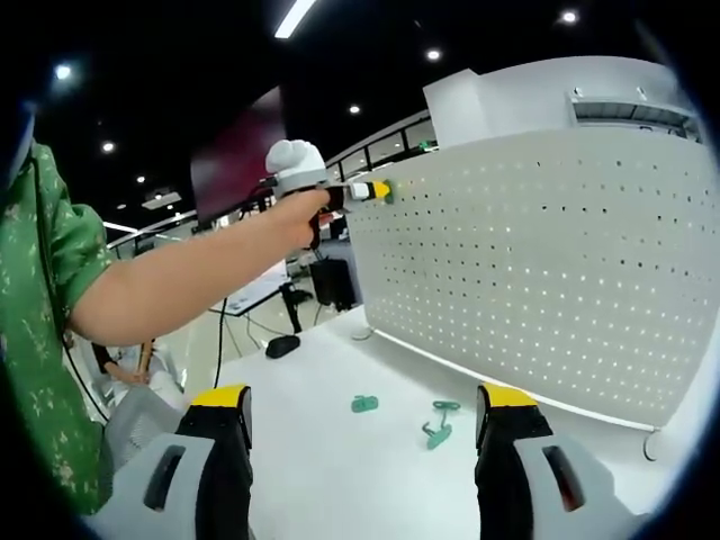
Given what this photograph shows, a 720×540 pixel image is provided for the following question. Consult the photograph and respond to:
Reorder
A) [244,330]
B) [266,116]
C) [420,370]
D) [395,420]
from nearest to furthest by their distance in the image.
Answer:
[395,420], [420,370], [266,116], [244,330]

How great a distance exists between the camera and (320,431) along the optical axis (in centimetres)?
31.4

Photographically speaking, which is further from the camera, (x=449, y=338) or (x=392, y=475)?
(x=449, y=338)

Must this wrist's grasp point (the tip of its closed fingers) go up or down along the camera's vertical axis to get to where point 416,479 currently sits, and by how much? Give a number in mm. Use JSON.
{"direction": "down", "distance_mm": 192}

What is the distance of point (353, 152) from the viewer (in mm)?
4617

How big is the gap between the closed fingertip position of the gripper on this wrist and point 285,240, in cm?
19.7

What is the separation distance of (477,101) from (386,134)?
2.29 m

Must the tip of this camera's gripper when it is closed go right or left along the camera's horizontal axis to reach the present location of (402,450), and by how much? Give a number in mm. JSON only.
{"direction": "right", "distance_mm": 41}

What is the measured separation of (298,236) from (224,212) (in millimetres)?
694

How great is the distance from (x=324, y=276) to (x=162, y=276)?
8.497 ft

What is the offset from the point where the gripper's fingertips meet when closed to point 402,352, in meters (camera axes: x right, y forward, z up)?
(0.071, 0.362, -0.104)

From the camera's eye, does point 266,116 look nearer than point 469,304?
No

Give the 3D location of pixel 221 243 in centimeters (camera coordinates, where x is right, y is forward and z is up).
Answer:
(-14.9, 21.5, 3.6)

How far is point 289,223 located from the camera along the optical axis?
0.27 metres

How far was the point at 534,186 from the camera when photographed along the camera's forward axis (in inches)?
8.03

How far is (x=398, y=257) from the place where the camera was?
0.44 meters

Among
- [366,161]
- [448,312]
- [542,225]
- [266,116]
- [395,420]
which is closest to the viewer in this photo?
[542,225]

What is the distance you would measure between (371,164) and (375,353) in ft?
15.16

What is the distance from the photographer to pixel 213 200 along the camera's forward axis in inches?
30.58

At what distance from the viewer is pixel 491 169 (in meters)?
0.24

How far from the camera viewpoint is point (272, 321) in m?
2.82

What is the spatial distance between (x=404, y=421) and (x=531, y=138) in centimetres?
41.4

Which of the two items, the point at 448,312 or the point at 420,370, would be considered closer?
the point at 448,312

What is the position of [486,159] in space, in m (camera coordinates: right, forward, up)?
(0.153, 0.241, 0.148)

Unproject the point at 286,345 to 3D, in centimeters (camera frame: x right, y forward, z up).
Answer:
(-19.8, 57.0, -17.3)

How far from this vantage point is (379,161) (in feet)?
13.90

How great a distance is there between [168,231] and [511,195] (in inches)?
276.49
